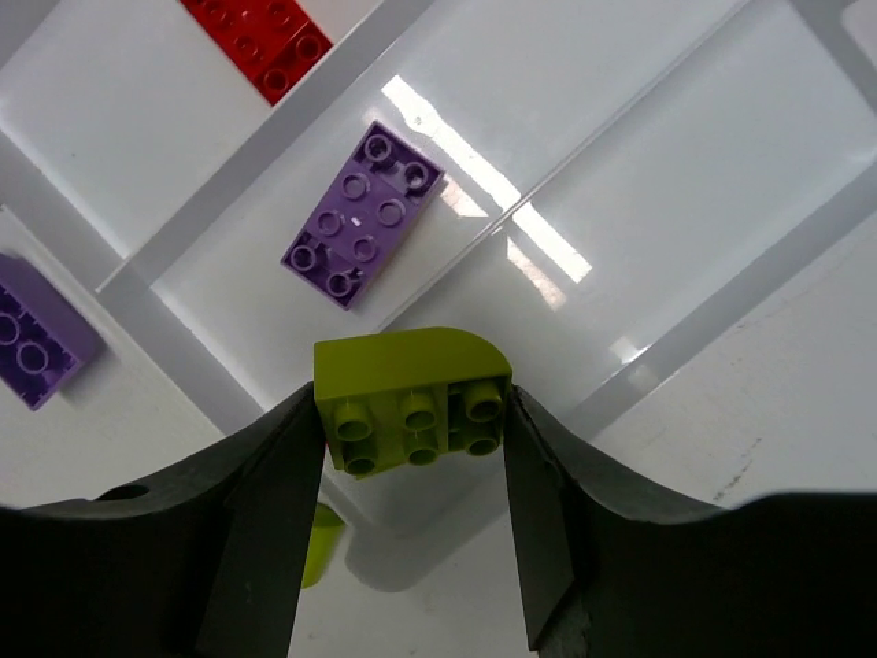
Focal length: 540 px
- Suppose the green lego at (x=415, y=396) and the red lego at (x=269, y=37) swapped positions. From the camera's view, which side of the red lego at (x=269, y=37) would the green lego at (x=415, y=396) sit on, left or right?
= left
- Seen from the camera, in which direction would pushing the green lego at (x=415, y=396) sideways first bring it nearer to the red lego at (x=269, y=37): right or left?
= left
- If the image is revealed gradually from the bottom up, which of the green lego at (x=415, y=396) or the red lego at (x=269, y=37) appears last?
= the red lego
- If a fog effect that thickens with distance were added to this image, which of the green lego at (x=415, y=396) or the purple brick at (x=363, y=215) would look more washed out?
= the purple brick
